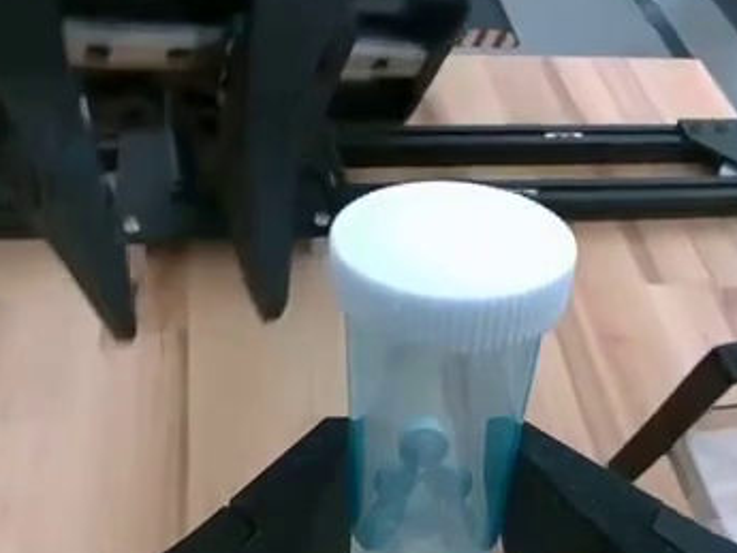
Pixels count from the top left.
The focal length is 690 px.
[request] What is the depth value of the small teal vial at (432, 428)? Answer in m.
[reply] About 0.083 meters
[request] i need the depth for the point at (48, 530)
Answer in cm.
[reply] About 30.0 centimeters
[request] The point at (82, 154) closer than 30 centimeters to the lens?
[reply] Yes
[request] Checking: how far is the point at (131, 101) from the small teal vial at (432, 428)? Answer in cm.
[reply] About 15.8 centimeters
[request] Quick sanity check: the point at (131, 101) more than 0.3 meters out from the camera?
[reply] No
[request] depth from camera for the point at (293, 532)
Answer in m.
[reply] About 0.067 meters
